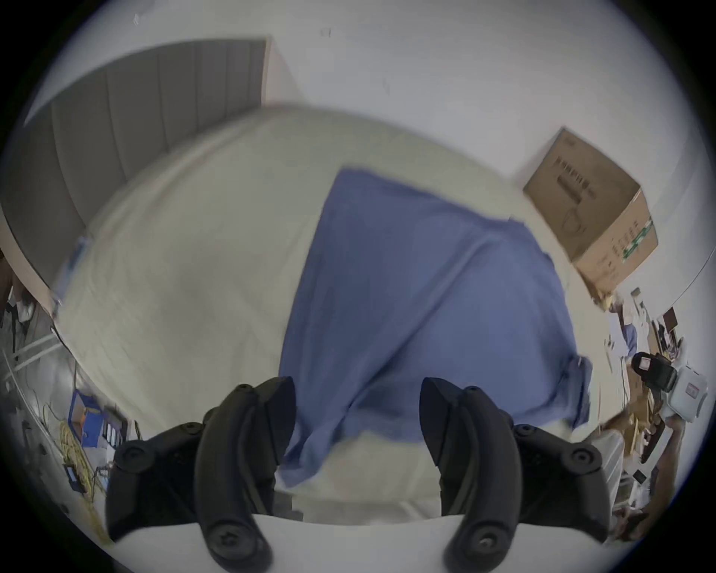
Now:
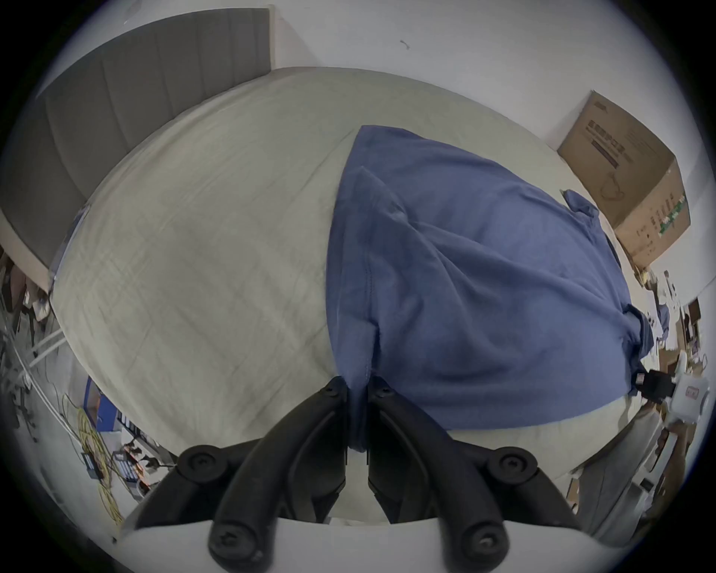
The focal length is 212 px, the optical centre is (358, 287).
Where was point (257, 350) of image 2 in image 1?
[252, 385]
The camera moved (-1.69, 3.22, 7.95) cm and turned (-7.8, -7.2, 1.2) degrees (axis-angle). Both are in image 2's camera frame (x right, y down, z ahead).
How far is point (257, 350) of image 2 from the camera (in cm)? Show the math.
Same point in image 1: (252, 385)
Lens distortion: too large to triangulate
Estimated depth ≈ 10.8 cm
